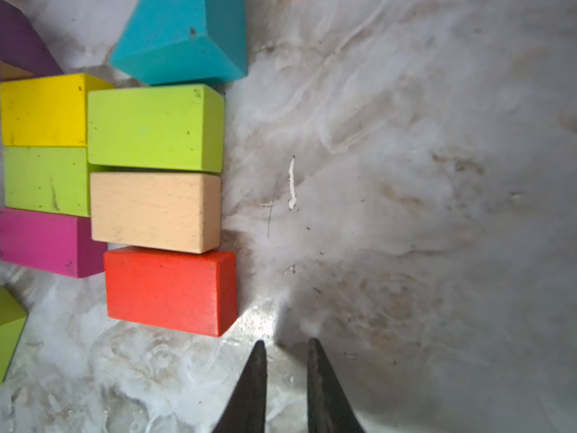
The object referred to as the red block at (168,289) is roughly 6.0 centimeters long.
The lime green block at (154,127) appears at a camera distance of 9.6 centimeters.
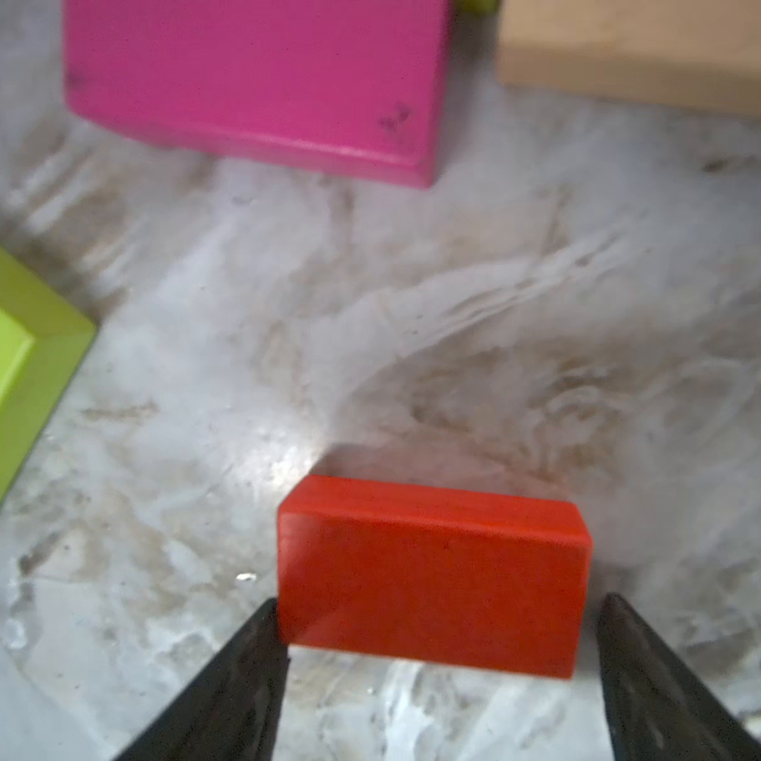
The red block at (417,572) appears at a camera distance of 8.1 centimeters.
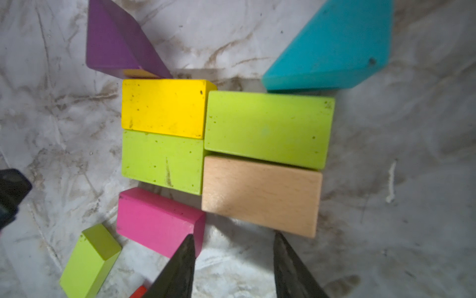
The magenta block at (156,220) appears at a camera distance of 10.4 centimeters.
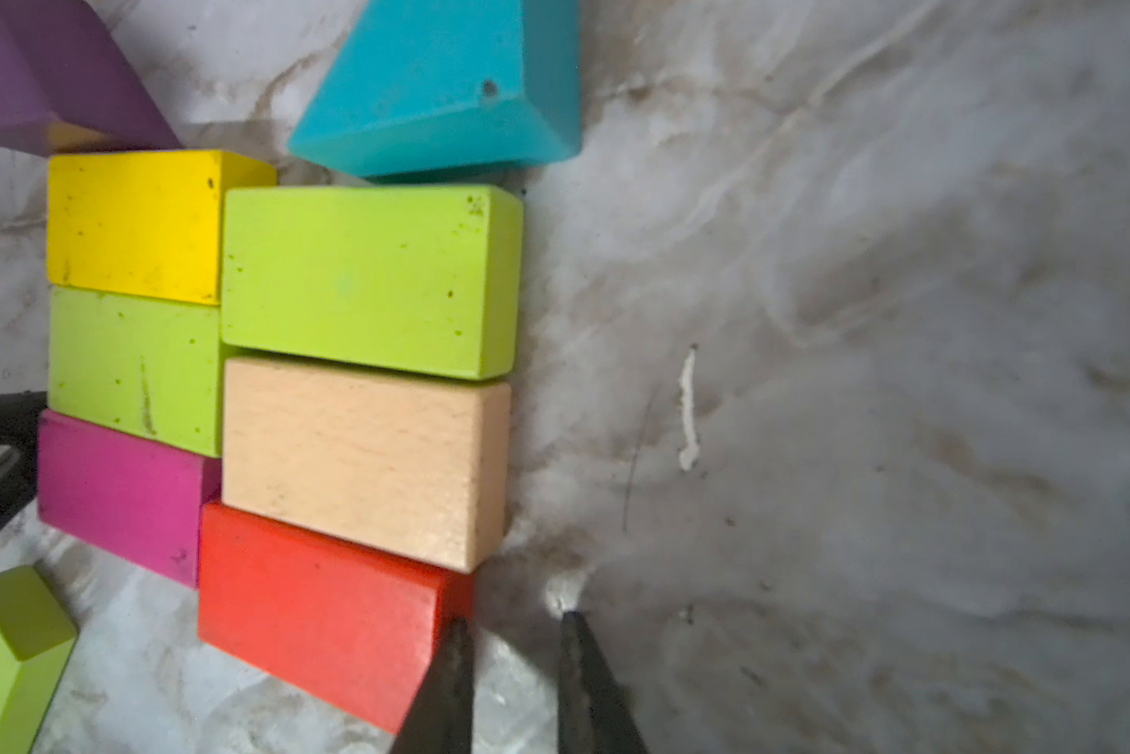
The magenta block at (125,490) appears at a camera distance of 12.1 centimeters.
